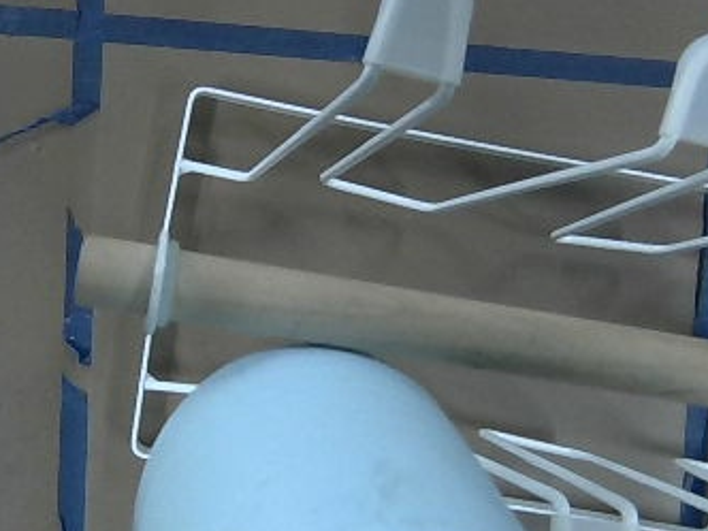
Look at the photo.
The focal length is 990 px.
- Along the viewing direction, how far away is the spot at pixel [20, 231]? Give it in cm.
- The spot at pixel [20, 231] sits about 34.5 cm away.
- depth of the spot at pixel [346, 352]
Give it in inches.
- Roughly 7.6 in from the viewpoint.
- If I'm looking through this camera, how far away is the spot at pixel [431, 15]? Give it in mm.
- Around 208 mm.
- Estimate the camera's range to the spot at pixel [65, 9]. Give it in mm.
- 346 mm or so.
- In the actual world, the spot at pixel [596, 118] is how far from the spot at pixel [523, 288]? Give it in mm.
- Around 69 mm, point to point.
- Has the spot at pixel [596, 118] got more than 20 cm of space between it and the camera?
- Yes.
